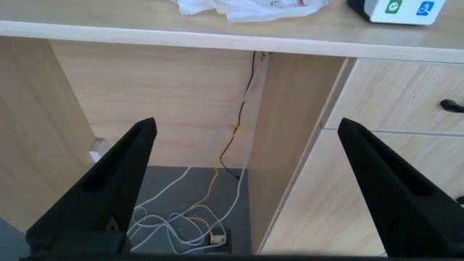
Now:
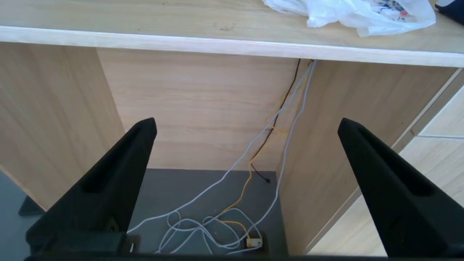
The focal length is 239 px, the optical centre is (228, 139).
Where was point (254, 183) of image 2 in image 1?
[223, 180]
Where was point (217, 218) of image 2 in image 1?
[183, 215]
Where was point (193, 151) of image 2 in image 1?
[162, 148]
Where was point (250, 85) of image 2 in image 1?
[208, 81]
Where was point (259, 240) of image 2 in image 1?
[224, 237]
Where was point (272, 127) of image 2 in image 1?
[236, 123]
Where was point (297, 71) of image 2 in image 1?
[253, 65]
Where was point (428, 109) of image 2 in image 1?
[330, 101]
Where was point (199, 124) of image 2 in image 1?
[163, 120]
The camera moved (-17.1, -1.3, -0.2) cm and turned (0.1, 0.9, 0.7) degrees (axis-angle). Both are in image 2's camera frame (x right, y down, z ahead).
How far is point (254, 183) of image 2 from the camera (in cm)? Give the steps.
Match in image 1: (223, 180)
Lens distortion: small
With the camera's turn undone = (223, 180) rotated by (-0.1, -0.9, -0.7) degrees = (220, 181)
Disparity in x = 220 - 254 = -34 px
Pixels from centre = 220 - 228 = -8 px
Depth = (focal length * move right - pixels from centre * move ahead) / disparity = (239 * (-17.1) - (-8) * (-0.2)) / (-34) = (-4086.9 - 1.6) / (-34) = -4088.5 / (-34) = 120.2 cm
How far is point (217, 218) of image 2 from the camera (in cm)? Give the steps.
Match in image 1: (183, 215)
Lens distortion: small
With the camera's turn undone = (183, 215) rotated by (-0.1, -0.9, -0.7) degrees = (180, 216)
Disparity in x = 180 - 217 = -37 px
Pixels from centre = 180 - 228 = -48 px
Depth = (focal length * move right - pixels from centre * move ahead) / disparity = (239 * (-17.1) - (-48) * (-0.2)) / (-37) = (-4086.9 - 9.6) / (-37) = -4096.5 / (-37) = 110.7 cm
